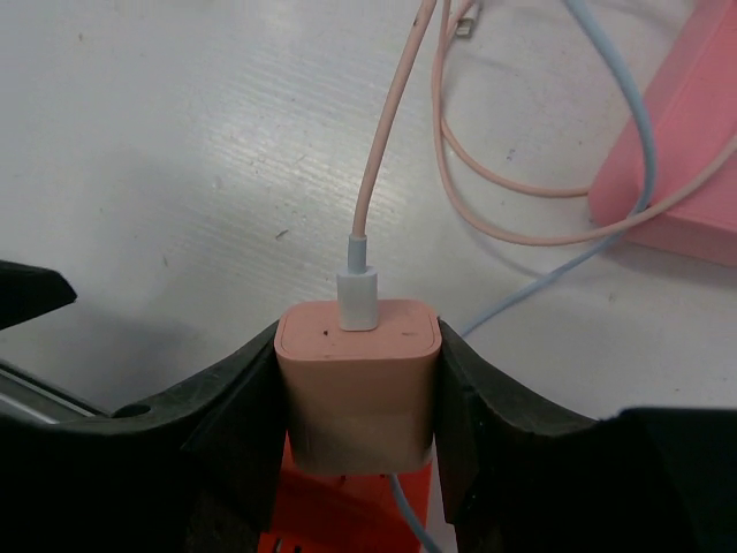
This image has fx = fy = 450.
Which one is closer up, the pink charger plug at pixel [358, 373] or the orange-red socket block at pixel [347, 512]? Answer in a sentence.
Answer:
Of the two, the pink charger plug at pixel [358, 373] and the orange-red socket block at pixel [347, 512], the one nearest the camera is the pink charger plug.
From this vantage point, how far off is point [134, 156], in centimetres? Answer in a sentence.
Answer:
Measured from the camera, point [134, 156] is 22.0 cm away.
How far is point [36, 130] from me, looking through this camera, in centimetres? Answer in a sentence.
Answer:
From where the picture was taken, point [36, 130] is about 22.7 cm away.
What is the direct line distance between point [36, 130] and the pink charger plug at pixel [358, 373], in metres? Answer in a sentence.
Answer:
The estimated distance from the pink charger plug at pixel [358, 373] to point [36, 130] is 0.228 m.
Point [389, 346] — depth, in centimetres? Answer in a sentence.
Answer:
Point [389, 346] is at a depth of 11.1 cm.
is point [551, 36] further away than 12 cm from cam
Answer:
yes
